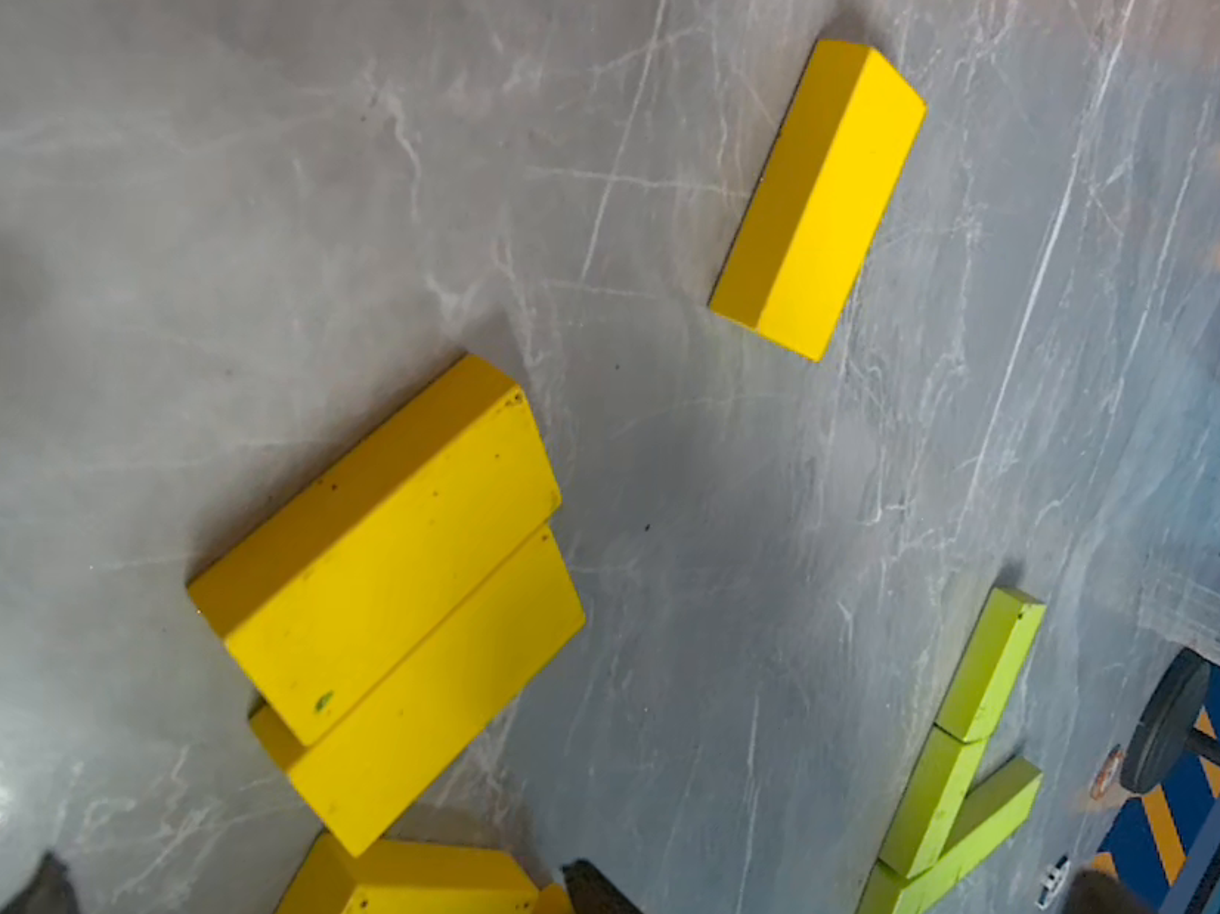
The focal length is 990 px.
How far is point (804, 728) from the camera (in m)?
0.327
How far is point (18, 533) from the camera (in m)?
0.133
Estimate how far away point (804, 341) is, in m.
0.223
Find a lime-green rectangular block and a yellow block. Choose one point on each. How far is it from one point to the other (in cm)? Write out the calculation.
Lime-green rectangular block: at (999, 646), depth ≈ 40.7 cm
Yellow block: at (851, 129), depth ≈ 20.8 cm
Gap in the image plane ≈ 19.2 cm
Depth gap = 40.7 − 20.8 = 19.9 cm
Straight-line distance = √(gap in the image plane² + depth gap²) = √(19.2² + 19.9²) = 27.7 cm
